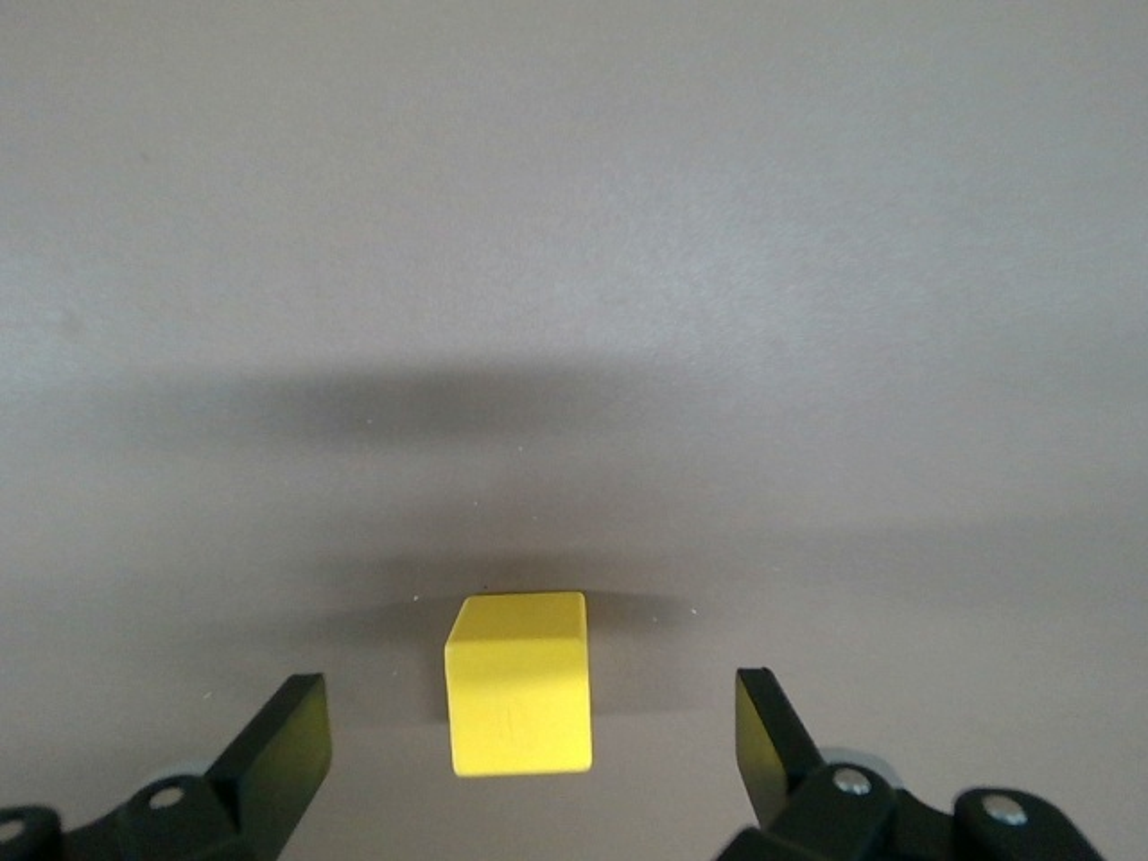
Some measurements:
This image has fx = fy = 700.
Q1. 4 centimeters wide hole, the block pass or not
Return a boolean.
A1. False

